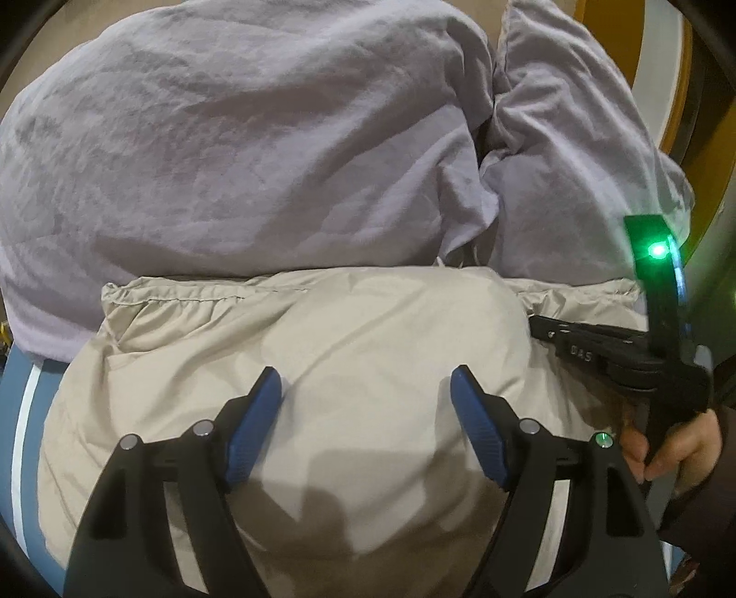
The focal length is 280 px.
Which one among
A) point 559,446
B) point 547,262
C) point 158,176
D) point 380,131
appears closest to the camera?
point 559,446

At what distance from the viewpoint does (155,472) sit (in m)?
0.055

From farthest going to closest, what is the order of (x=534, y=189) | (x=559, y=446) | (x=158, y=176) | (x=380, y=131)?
(x=534, y=189) > (x=380, y=131) > (x=158, y=176) > (x=559, y=446)

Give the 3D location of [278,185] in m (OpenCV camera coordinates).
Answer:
(-0.053, -0.069, 0.154)

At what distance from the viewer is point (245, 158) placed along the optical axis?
5.57 inches

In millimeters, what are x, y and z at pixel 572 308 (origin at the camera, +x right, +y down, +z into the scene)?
(197, 8, 219)

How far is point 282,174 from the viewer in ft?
0.499

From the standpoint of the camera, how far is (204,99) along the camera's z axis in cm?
11.2

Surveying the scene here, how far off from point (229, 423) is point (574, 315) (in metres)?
0.285

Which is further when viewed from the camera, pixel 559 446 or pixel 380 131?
pixel 380 131

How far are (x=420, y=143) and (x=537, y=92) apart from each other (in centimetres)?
13.4

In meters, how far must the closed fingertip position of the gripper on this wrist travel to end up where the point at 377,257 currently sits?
0.109

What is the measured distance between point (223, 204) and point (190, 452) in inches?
5.54

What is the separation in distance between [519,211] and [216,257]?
249 millimetres

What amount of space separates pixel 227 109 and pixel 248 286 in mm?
114

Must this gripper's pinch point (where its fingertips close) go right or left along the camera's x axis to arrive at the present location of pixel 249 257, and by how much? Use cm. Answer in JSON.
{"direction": "left", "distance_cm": 7.7}

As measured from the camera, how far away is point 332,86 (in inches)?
5.17

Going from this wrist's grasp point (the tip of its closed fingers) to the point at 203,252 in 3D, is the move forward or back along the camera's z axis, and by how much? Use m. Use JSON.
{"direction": "forward", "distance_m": 0.029}

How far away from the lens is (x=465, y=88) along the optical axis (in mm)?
184

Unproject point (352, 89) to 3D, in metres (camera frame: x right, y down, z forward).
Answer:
(-0.008, -0.128, 0.136)

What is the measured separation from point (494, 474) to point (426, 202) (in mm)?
191

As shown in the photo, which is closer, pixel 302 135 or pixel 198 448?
pixel 198 448

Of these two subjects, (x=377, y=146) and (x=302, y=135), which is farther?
(x=377, y=146)

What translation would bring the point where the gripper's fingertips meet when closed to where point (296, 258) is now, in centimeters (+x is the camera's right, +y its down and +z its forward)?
(-4.7, -6.3, 5.6)

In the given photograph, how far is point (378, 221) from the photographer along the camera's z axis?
0.638 ft

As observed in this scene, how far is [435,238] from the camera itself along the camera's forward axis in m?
0.234

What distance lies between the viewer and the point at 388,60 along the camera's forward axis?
0.130 metres
